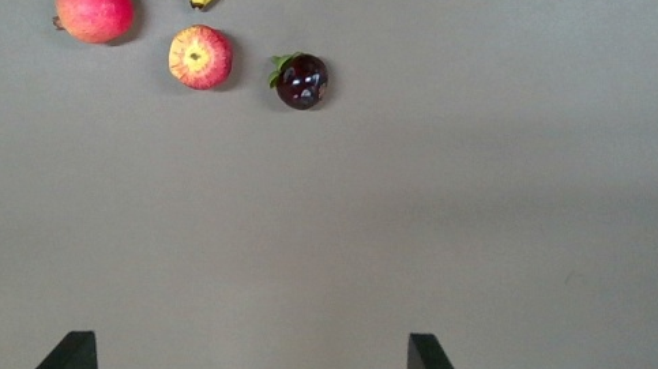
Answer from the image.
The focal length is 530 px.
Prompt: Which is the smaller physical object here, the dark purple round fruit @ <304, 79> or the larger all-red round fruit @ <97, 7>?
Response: The dark purple round fruit.

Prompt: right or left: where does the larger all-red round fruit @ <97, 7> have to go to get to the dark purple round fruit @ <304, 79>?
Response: Right.

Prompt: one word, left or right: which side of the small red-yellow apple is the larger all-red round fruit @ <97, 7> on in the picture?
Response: Left.

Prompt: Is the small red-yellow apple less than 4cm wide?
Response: No.

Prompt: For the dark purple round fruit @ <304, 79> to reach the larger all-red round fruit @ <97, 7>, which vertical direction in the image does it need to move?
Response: Up.

